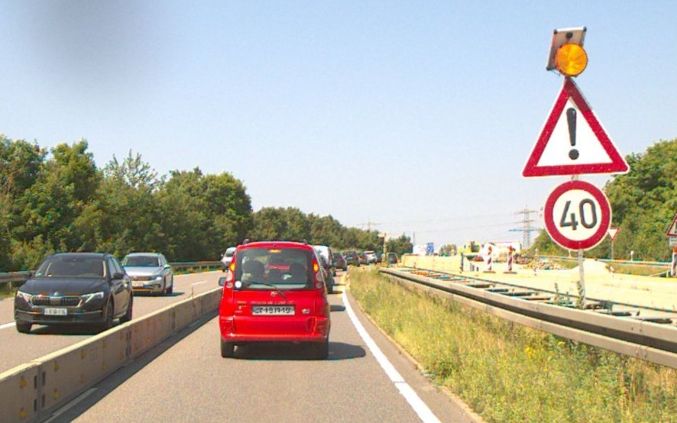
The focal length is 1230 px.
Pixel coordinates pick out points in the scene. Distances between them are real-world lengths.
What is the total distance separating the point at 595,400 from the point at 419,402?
3.21m

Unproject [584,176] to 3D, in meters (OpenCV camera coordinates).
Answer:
(2.69, -0.36, 13.57)

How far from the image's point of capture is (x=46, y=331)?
923 inches

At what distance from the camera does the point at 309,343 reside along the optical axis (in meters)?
18.2

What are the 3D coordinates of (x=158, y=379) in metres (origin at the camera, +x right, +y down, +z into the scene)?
(-2.20, 1.95, 14.98)

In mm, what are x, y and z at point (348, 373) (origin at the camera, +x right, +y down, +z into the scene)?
(133, 1993, 15836)

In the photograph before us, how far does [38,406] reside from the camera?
10.9 meters

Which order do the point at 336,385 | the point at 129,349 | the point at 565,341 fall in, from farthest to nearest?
the point at 129,349, the point at 336,385, the point at 565,341

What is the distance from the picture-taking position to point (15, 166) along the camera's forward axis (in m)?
65.1

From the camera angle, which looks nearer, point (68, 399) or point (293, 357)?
point (68, 399)

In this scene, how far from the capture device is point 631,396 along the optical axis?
32.1 ft

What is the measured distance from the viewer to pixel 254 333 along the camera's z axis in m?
17.6

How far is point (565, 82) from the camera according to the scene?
1344 centimetres

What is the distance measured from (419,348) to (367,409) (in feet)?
17.1

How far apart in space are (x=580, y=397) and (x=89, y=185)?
7059 centimetres

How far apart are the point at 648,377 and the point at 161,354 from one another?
9418 mm

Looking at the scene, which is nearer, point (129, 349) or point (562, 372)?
point (562, 372)

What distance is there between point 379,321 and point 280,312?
831 centimetres

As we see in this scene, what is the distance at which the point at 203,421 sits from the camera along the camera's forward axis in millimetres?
11194

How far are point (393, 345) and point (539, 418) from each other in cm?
1112

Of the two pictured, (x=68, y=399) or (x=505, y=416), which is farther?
(x=68, y=399)

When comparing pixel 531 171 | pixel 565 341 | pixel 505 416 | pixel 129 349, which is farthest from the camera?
pixel 129 349

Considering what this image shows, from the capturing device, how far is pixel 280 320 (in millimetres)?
17575
